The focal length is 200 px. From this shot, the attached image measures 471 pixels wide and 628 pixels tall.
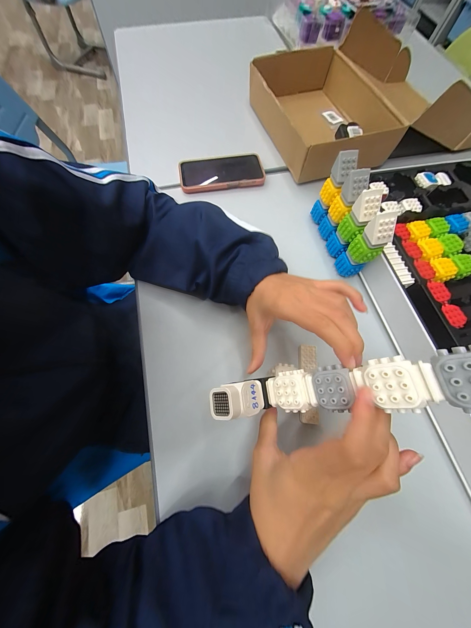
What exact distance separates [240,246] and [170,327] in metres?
0.163

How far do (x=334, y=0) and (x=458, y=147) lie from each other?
59.0cm

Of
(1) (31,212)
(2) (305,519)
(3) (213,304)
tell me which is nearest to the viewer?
(2) (305,519)

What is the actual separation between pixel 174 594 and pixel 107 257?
0.355m

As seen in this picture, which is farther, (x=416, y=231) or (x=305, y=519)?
(x=416, y=231)

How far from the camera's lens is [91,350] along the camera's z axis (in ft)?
0.916

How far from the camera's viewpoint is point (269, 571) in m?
0.142

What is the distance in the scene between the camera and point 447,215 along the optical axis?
34.3cm

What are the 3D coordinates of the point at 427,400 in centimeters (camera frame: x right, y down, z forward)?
(12.4, 5.6, 12.8)

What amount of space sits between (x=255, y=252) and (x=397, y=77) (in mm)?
765

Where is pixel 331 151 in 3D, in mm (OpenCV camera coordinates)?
(167, -282, 344)

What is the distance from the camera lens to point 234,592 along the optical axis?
0.144 m

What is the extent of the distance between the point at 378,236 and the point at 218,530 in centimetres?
36.1

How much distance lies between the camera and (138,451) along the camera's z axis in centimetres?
37.4

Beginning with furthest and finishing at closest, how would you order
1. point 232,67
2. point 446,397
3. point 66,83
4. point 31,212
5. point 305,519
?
point 66,83
point 232,67
point 31,212
point 305,519
point 446,397

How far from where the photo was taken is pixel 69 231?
0.767ft

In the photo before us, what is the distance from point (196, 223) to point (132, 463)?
44.0 centimetres

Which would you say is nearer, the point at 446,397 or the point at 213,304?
the point at 446,397

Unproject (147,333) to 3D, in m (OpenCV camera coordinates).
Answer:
(-0.135, 0.030, 0.304)

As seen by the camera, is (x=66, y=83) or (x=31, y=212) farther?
(x=66, y=83)

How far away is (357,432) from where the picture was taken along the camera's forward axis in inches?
5.14

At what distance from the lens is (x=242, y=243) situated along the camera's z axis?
0.259 metres

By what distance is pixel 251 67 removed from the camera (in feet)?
1.430
